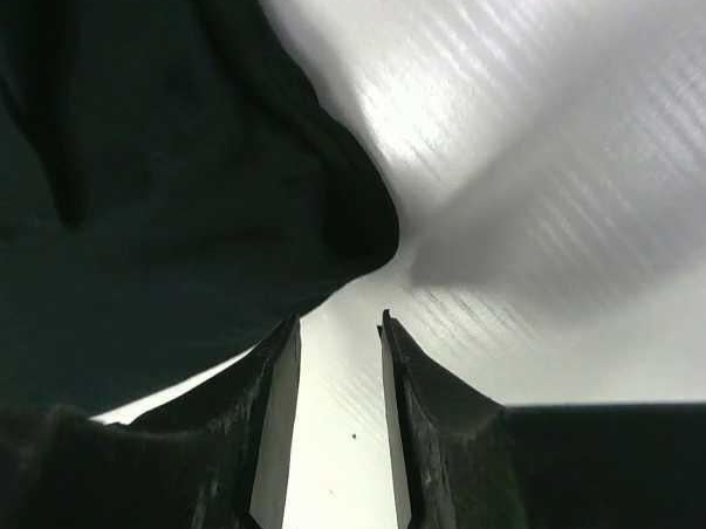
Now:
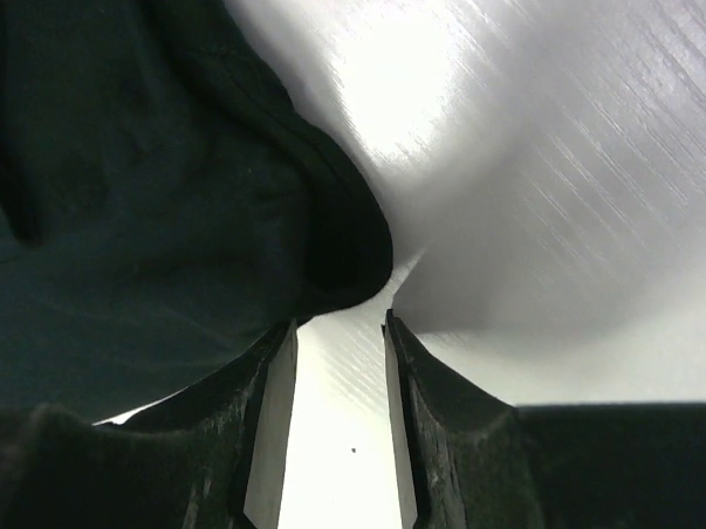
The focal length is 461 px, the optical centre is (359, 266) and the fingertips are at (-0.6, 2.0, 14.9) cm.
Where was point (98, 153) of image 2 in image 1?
[145, 144]
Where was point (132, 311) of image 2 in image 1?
[162, 290]
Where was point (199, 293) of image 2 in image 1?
[226, 271]
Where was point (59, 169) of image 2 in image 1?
[108, 157]
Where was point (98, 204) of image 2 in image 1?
[139, 187]
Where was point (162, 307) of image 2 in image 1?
[190, 284]
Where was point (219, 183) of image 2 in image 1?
[250, 170]
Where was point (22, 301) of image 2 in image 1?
[59, 280]
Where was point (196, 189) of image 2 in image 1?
[229, 175]
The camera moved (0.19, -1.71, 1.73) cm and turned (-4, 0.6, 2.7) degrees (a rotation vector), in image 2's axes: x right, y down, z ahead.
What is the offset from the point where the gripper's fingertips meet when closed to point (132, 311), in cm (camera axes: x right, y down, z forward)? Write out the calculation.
Same point in image 1: (162, 290)
Lens distortion: small
With the camera's turn undone = (162, 290) rotated by (4, -0.6, -2.7) degrees = (157, 267)
Shift in y = 267 - 311 = -44 px
Pixels from centre = 267 - 266 = 1 px
Depth = (focal length · move down - pixels from centre · move ahead) / shift = (461 · (-1.71) - 1 · 1.73) / (-44) = (-788.31 - 1.73) / (-44) = -790.04 / (-44) = 18.0 cm
Right of the camera = (x - centre x) · depth / focal length = (132 - 359) · 18.0 / 461 = -8.9 cm
Down from the camera = (y - centre y) · depth / focal length = (311 - 266) · 18.0 / 461 = 1.8 cm
From the fingertips = (right, down, depth) - fingertips = (-8.9, 1.8, 18.0) - (-0.6, 2.0, 14.9) = (-8.3, -0.2, 3.1) cm
Between the fingers? no
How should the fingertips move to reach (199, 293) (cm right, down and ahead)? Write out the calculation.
Same point in image 1: (226, 271)
Lens distortion: small
With the camera's turn undone = (226, 271) rotated by (4, -0.6, -2.7) degrees = (220, 245)
Shift in y = 245 - 293 = -48 px
Pixels from centre = 245 - 266 = -21 px
Depth = (focal length · move down - pixels from centre · move ahead) / shift = (461 · (-1.71) - (-21) · 1.73) / (-48) = (-788.31 - (-36.33)) / (-48) = -751.98 / (-48) = 15.7 cm
Right of the camera = (x - centre x) · depth / focal length = (199 - 359) · 15.7 / 461 = -5.4 cm
Down from the camera = (y - centre y) · depth / focal length = (293 - 266) · 15.7 / 461 = 0.9 cm
From the fingertips = (right, down, depth) - fingertips = (-5.4, 0.9, 15.7) - (-0.6, 2.0, 14.9) = (-4.8, -1.1, 0.8) cm
Between the fingers? maybe
